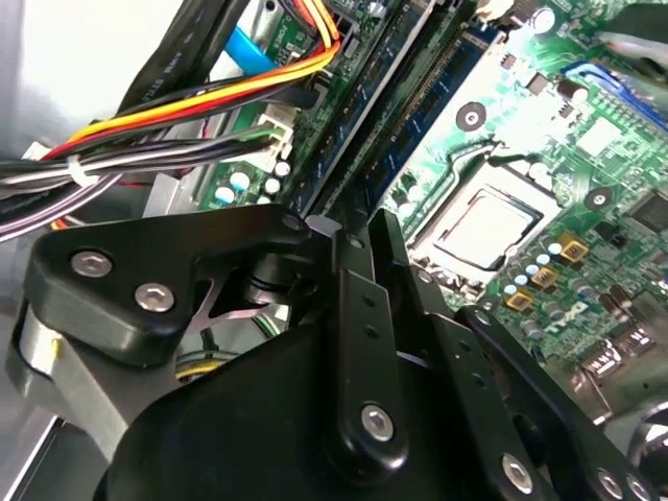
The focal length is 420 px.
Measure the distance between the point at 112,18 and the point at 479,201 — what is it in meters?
0.17

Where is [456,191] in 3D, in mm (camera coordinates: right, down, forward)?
(53, -24, 178)

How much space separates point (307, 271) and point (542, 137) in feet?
0.39

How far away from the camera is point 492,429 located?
75 mm

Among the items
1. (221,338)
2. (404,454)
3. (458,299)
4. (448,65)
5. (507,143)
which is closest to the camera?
(404,454)

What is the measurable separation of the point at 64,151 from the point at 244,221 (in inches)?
2.14

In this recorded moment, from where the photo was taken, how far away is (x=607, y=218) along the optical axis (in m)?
0.19

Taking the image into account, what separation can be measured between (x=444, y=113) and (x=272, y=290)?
0.261 ft

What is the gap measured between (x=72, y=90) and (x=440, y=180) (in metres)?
0.16

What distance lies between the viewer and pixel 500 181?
0.17 metres

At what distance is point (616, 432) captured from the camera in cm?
19.6

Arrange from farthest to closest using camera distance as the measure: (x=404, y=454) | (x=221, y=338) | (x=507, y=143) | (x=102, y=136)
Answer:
(x=221, y=338) > (x=507, y=143) > (x=102, y=136) > (x=404, y=454)

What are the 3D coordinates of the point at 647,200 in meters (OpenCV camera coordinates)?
(0.142, -0.021, 0.184)

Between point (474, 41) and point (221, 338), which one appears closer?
point (474, 41)

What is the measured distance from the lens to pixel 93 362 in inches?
2.71

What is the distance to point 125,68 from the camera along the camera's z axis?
16.7cm

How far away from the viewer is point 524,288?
0.693 ft

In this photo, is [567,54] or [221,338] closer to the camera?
[567,54]

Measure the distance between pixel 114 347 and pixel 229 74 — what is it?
0.12 metres

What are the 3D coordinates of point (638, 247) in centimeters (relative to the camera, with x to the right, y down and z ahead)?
(15.1, 0.0, 20.2)

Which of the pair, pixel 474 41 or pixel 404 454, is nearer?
pixel 404 454

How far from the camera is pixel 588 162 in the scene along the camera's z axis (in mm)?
174

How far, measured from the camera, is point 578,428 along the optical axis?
9.1 centimetres
